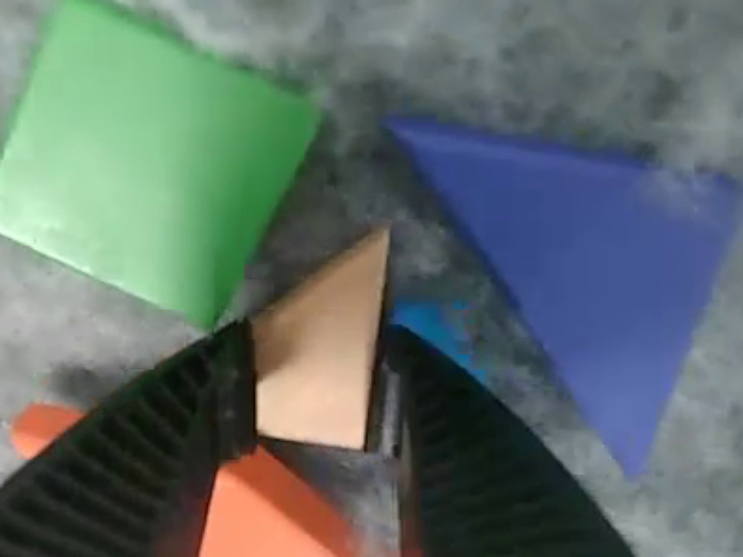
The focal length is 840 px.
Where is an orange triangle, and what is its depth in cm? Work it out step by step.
Location: (314, 336)
Endpoints: (253, 324), (376, 339)
Apparent size = √((376 − 253)² + (339 − 324)²) = 124 px
Actual size ≈ 1.8 cm
Depth = focal length × actual size ÷ apparent size = 840 × 1.8 ÷ 124 = 12.2 cm
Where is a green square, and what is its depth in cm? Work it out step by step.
Location: (151, 154)
Endpoints: (21, 97), (268, 221)
Apparent size = √((268 − 21)² + (221 − 97)²) = 276 px
Actual size ≈ 3.5 cm
Depth = focal length × actual size ÷ apparent size = 840 × 3.5 ÷ 276 = 10.7 cm
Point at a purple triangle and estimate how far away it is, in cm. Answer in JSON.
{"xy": [606, 255], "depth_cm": 11.3}
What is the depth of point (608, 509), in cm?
13.8
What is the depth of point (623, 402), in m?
0.122
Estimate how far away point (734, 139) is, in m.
0.113
